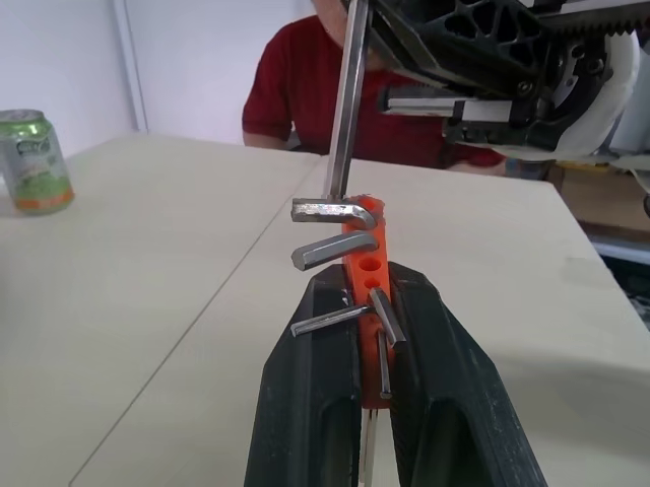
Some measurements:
Q: Can you see whether the spot at pixel x=413, y=64 or the spot at pixel x=271, y=127 is farther from the camera?
A: spot at pixel x=271, y=127
Q: Can you see whether the spot at pixel x=379, y=332 or the spot at pixel x=105, y=406 is farther from the camera?
A: spot at pixel x=105, y=406
Q: Can you see whether the spot at pixel x=304, y=301 or the spot at pixel x=133, y=45 is farther from the camera?
A: spot at pixel x=133, y=45
Q: Roughly how far is the spot at pixel x=237, y=247 from the spot at pixel x=105, y=406 in the actual scene? Measure in m.
A: 0.205
Q: I want to know how far the spot at pixel x=304, y=301 is from the spot at pixel x=379, y=332. Measure in m.
A: 0.015
